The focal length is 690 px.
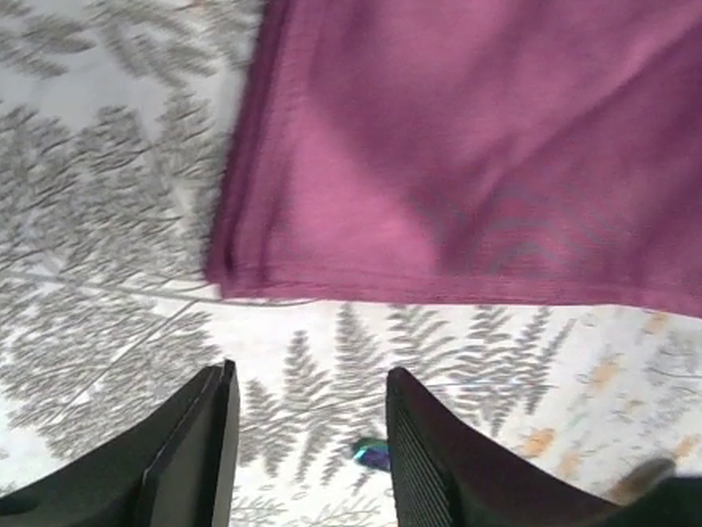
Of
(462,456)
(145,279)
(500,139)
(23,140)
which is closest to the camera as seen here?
(462,456)

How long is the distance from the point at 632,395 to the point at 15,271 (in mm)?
286

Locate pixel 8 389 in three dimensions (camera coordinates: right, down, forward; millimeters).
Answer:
(-87, 32, 168)

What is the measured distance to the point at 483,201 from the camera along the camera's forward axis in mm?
212

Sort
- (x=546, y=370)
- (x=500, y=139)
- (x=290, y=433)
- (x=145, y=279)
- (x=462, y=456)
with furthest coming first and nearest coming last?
1. (x=546, y=370)
2. (x=290, y=433)
3. (x=500, y=139)
4. (x=145, y=279)
5. (x=462, y=456)

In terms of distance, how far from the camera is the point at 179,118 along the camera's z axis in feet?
0.511

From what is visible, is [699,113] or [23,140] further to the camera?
[699,113]

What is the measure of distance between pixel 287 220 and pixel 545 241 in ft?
0.328

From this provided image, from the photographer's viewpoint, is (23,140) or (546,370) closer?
(23,140)

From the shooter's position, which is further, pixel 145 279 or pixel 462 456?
pixel 145 279

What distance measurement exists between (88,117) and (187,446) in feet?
0.278

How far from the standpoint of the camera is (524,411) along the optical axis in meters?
0.293

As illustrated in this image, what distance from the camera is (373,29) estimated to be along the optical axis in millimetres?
167

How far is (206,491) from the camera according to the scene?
0.339ft

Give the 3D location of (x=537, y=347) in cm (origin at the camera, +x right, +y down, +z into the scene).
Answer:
(7.3, 3.4, 27.3)

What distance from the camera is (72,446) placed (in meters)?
0.187

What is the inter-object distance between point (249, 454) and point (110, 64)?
134 millimetres

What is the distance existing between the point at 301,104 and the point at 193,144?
0.028 meters

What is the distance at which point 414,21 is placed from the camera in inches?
6.77

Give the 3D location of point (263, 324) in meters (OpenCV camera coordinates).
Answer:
(-0.026, 0.018, 0.199)

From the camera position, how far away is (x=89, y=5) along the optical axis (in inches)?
5.33

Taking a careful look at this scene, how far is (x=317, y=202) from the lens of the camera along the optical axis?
18.4cm
